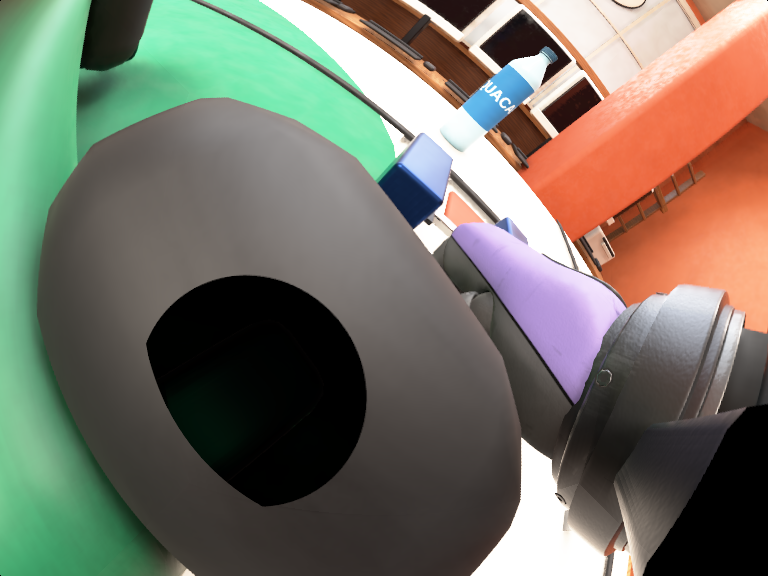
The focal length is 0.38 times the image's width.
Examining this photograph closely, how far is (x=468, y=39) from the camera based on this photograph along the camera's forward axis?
1.99m

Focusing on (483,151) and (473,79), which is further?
(473,79)

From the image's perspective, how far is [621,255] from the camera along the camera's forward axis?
96.64 inches

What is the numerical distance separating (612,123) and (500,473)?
5.825ft

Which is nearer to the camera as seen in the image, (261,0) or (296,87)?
(296,87)

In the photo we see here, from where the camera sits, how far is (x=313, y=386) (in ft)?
0.27

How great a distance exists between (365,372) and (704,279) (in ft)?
10.29

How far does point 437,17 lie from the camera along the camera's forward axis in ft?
4.39

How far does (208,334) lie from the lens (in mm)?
95

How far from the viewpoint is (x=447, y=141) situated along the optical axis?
52.9 cm

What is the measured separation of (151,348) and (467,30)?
7.628ft

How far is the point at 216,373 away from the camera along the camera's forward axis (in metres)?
0.07

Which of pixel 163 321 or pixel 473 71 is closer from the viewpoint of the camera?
pixel 163 321

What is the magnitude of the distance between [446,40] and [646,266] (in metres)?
3.03

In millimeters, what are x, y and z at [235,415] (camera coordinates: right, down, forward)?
(-39, 33, 63)

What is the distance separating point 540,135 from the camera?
96.24 inches

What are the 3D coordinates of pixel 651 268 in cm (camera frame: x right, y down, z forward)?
(268.6, -19.6, 201.5)

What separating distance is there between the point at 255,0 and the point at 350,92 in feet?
1.59

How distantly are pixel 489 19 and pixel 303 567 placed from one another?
3.29m

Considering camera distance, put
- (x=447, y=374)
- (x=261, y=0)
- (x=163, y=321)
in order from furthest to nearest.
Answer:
(x=261, y=0) → (x=163, y=321) → (x=447, y=374)

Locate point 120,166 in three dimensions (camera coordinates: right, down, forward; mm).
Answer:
(-23, -11, 16)

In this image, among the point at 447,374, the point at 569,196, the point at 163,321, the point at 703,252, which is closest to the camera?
the point at 447,374

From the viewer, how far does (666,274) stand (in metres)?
1.82
